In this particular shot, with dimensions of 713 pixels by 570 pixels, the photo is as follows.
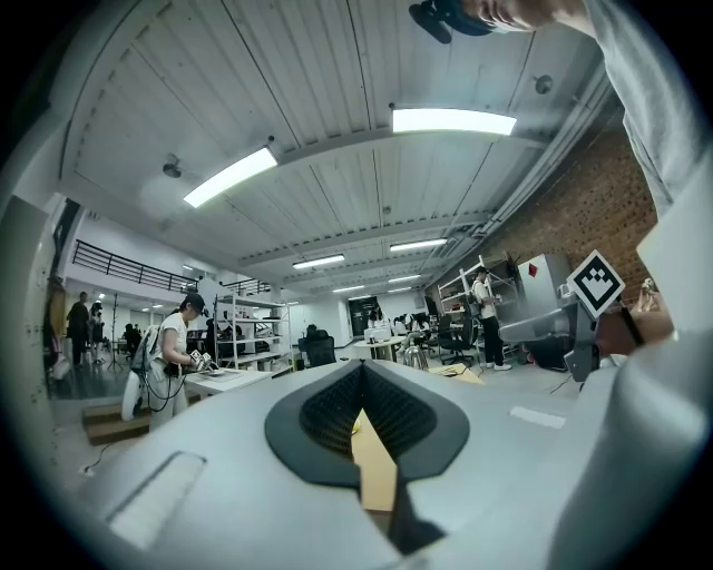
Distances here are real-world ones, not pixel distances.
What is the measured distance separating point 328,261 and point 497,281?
10.925 ft

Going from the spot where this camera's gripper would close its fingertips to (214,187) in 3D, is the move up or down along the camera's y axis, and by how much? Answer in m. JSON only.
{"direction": "up", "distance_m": 0.919}

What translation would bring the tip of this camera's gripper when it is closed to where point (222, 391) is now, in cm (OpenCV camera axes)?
(-96.0, 73.0, 73.5)

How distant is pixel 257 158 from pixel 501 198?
3.813 metres

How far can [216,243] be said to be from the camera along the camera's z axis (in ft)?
8.470

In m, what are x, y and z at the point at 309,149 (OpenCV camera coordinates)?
(-0.475, -1.241, 1.333)

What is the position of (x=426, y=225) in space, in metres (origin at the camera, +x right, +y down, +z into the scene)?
(1.268, -1.020, 2.961)

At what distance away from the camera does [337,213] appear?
2.523 metres

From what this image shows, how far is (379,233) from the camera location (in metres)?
3.064

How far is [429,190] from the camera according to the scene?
2.246 meters

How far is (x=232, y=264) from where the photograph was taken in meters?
3.177

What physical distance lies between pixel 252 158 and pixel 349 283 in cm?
415.7

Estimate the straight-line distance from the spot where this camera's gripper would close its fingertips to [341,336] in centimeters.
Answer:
521.0

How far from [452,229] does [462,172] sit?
1759mm

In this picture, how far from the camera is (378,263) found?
4.628 meters

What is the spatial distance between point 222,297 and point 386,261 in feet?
13.136

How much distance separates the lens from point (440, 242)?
10.251ft

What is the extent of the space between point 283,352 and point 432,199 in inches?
179.36

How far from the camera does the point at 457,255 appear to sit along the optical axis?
4446 millimetres

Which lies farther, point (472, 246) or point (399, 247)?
point (472, 246)

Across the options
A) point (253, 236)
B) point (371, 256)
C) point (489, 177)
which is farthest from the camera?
point (371, 256)

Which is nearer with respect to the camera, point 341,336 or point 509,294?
point 509,294

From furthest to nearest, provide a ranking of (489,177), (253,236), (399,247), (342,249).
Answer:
(342,249)
(399,247)
(253,236)
(489,177)

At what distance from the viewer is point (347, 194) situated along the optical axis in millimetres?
2163

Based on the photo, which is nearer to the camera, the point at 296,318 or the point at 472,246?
the point at 472,246

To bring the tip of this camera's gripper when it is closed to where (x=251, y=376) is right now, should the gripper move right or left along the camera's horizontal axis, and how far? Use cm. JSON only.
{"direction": "left", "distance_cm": 96.6}

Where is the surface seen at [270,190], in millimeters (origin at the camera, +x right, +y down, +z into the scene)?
(-1122, -1122, 1835)
